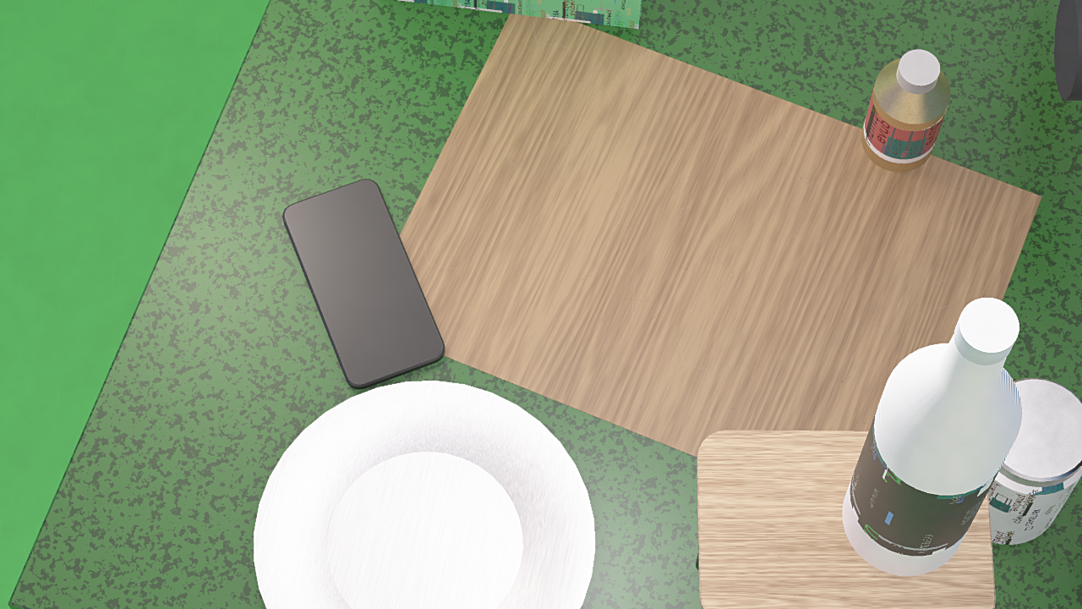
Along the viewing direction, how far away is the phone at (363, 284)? 1.81 meters
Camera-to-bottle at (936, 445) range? 1.30 meters
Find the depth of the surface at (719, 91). 1.89 meters
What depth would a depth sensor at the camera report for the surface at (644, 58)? 1.90 meters
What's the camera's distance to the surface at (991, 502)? 1.68 meters
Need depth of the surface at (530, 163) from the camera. 1.86 meters
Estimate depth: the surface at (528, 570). 1.73 meters
